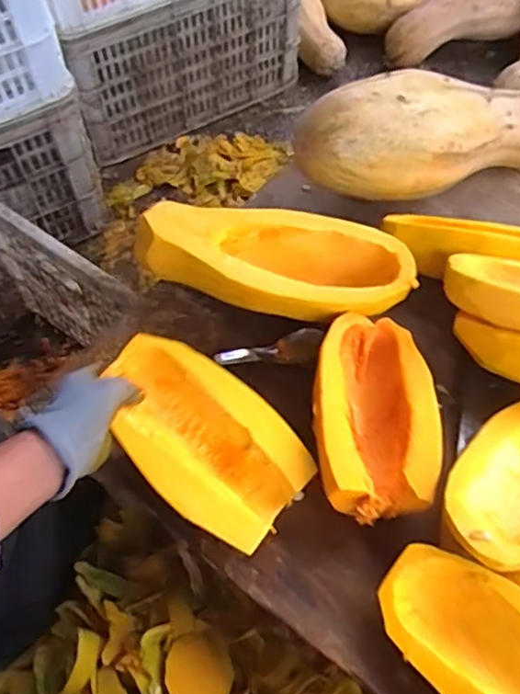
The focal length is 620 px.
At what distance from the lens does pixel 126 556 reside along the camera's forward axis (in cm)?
69.3

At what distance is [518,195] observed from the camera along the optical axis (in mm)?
820

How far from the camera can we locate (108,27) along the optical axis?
114.8cm

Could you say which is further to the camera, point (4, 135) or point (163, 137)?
point (163, 137)

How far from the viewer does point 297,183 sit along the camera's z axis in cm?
83.8

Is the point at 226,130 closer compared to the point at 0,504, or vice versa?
the point at 0,504

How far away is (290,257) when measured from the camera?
2.305ft

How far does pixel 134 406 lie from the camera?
583 mm

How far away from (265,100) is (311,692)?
125.4 centimetres

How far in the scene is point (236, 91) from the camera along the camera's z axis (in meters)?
1.40

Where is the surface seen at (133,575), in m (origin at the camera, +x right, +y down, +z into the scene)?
(-0.139, 0.252, 0.671)

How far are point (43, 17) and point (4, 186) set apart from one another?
27.2cm

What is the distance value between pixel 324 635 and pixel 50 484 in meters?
0.26

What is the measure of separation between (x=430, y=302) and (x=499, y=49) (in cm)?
110.0

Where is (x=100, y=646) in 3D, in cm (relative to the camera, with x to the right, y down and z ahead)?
(-16.3, 30.7, 62.2)

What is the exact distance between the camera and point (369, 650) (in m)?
0.51

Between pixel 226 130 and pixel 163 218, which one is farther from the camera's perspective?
pixel 226 130

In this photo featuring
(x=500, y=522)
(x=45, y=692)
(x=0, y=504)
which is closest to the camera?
(x=0, y=504)

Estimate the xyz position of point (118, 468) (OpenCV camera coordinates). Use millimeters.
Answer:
(-134, 114, 578)

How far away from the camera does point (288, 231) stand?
68.6 centimetres

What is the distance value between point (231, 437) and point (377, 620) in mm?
202

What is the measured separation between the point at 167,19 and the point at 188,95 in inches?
6.67

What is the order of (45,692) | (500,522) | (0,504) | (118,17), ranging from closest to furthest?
(0,504) < (500,522) < (45,692) < (118,17)
